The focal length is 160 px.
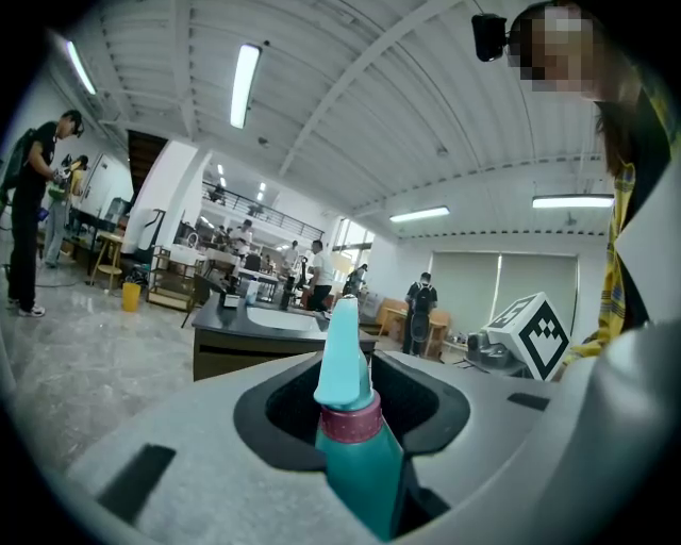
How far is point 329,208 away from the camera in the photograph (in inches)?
135.95

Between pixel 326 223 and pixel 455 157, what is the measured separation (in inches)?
170.00

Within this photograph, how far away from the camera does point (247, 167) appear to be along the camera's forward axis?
7.941 ft

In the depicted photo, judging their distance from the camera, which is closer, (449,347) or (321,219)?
(449,347)

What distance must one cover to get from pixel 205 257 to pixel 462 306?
5.306m

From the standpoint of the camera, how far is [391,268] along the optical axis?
480.4 centimetres

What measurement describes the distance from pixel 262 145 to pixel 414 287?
3189 millimetres

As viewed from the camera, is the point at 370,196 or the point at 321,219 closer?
the point at 370,196

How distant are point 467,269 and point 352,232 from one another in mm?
3575

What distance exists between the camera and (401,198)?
105.56 inches

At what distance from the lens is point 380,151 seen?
6.141 ft

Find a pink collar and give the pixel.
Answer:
(352,423)

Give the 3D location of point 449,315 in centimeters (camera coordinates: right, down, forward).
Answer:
(240.6, 98.6, 322.2)

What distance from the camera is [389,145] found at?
67.52 inches

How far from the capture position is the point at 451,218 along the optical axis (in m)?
2.859

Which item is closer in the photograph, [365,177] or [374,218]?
[365,177]

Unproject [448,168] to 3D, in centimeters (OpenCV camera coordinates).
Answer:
(141.4, -140.5, 172.7)

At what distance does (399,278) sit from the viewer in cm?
452.2
